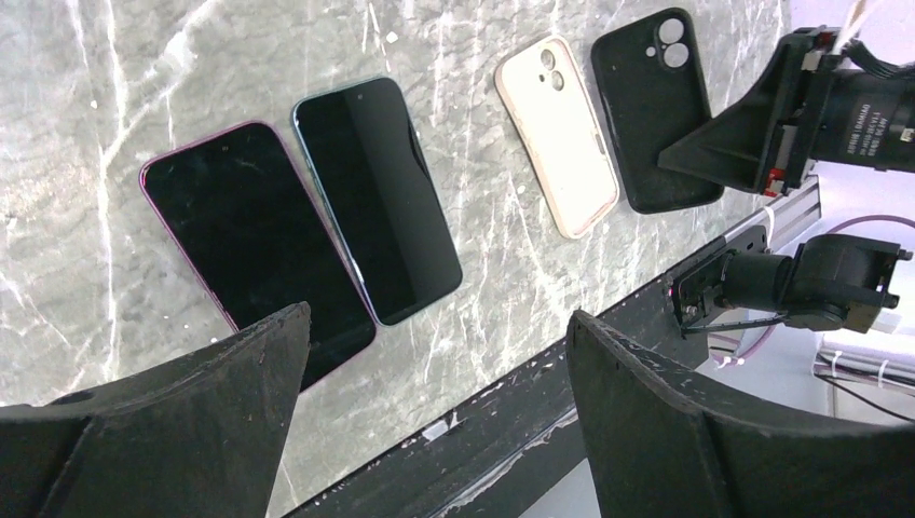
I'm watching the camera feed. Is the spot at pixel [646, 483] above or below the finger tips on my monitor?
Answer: below
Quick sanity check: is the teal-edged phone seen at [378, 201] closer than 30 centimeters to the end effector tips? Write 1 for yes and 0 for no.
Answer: 1
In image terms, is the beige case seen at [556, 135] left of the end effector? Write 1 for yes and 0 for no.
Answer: 0
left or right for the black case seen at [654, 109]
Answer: right
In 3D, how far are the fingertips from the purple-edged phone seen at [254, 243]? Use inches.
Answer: 5.7
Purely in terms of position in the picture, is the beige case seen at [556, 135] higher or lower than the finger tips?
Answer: higher
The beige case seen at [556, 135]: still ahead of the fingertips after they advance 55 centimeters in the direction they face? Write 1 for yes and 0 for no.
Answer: 0
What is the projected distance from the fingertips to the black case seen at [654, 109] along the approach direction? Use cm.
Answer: 24.8
